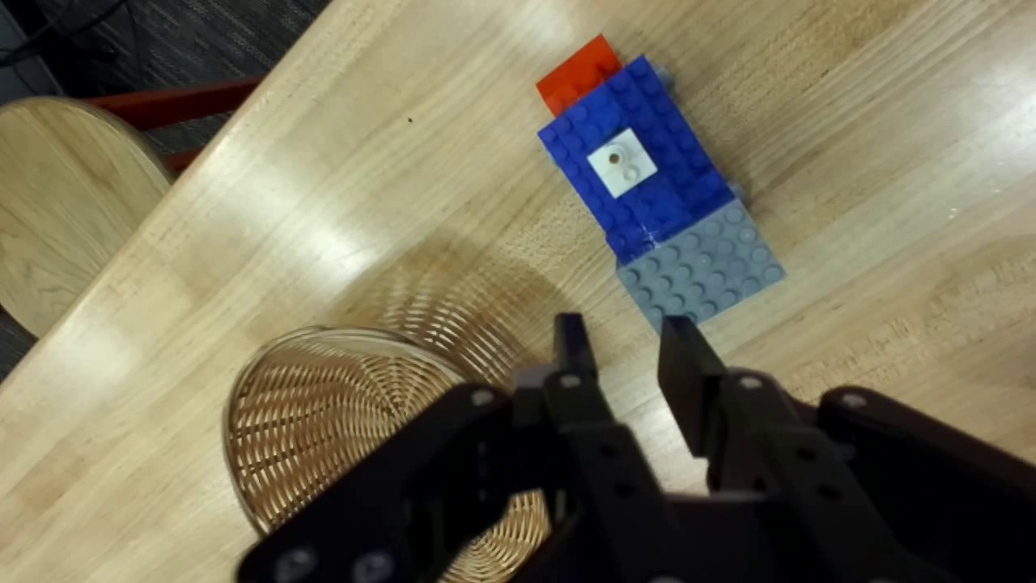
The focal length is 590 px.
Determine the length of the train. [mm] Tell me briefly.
About 115 millimetres, I think.
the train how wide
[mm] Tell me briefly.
45 millimetres or so.
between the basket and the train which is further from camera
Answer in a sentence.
My answer is the basket.
